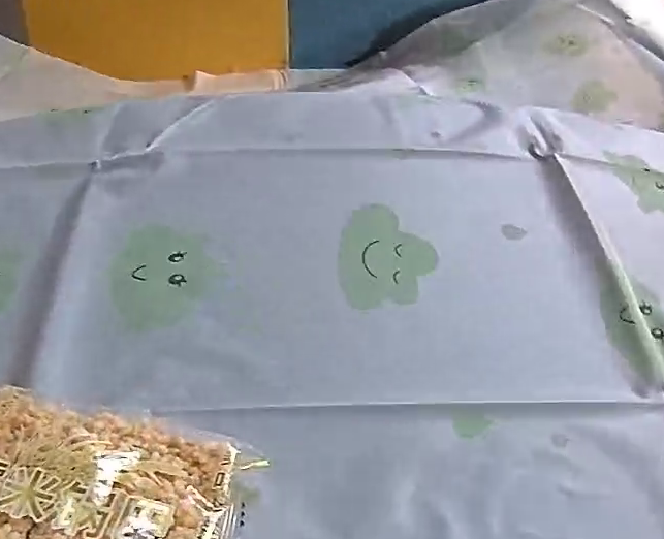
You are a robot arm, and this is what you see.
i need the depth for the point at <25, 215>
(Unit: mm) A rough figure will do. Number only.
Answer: 308
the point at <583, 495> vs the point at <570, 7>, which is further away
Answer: point at <570, 7>
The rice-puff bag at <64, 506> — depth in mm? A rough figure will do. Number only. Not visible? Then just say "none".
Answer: 158
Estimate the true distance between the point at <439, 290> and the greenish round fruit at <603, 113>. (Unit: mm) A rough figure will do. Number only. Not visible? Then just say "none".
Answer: none
